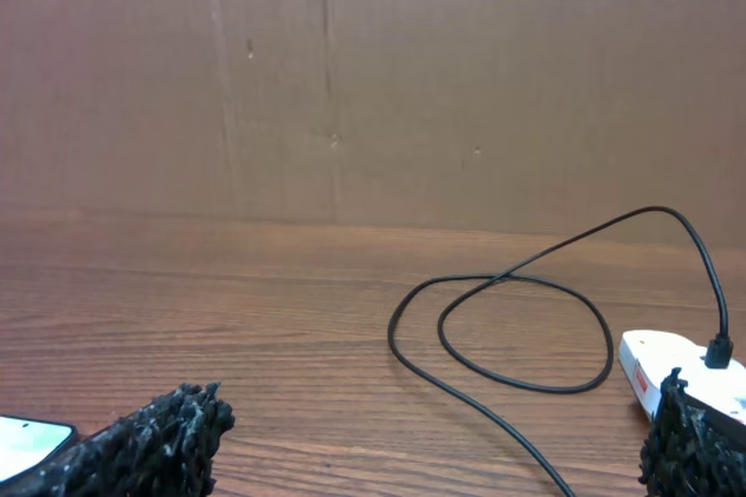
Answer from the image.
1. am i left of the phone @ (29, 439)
no
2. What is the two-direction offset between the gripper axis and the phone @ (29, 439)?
left: 10.5 inches, then down: 6.4 inches
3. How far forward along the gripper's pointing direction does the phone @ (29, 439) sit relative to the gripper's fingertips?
5.4 inches
